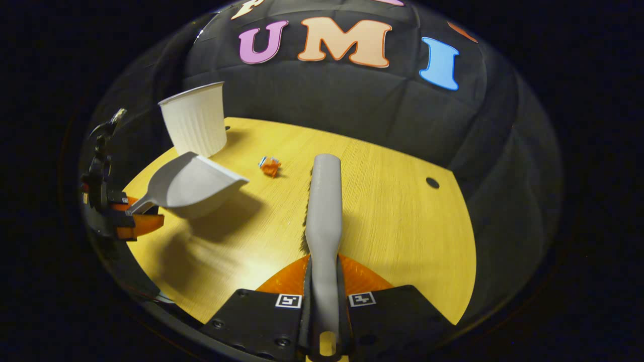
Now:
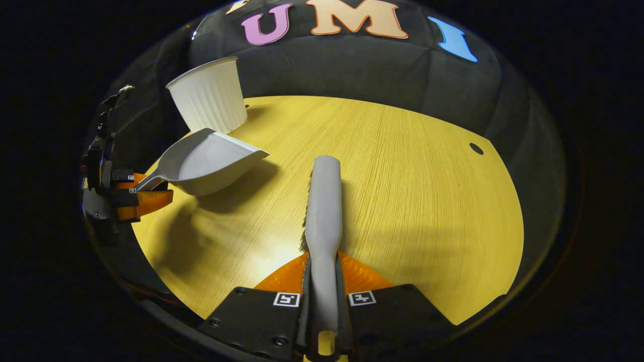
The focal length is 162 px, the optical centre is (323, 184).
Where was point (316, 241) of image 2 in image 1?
moved
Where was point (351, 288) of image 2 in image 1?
on the gripper
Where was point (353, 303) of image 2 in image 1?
on the gripper
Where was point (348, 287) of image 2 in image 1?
on the gripper
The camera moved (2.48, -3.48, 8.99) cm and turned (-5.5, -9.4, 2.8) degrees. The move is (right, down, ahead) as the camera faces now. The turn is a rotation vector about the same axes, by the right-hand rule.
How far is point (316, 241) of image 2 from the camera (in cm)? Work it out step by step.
Same point in image 1: it moved, so can't triangulate
Depth ≈ 11.1 cm
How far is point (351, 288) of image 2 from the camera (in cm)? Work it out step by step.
Same point in image 1: it moves with the camera, so can't triangulate
Depth ≈ 7.8 cm
